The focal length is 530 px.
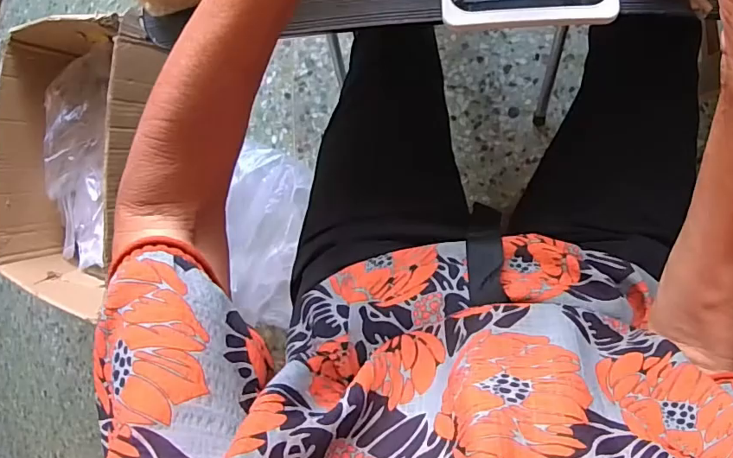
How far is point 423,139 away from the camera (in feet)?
1.972

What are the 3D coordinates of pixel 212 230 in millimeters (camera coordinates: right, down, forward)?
(-96, 3, 321)

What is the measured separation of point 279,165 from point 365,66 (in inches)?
13.96

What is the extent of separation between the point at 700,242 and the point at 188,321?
0.297 meters

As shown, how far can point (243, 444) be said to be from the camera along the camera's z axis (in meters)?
0.195

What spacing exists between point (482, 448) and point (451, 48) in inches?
31.52

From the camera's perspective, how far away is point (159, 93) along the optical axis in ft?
0.868

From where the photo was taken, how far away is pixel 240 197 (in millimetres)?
913

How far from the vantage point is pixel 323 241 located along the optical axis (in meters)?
0.515

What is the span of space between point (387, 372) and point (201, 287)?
0.393 ft

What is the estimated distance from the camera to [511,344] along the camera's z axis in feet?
0.956

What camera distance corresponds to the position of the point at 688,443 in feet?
0.769

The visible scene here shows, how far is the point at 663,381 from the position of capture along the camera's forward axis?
28.4 centimetres

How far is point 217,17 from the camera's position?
0.790ft

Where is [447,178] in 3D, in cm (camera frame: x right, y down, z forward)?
(9.3, -5.8, 60.3)

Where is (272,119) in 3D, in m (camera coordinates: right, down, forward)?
(-0.182, -0.199, 0.986)
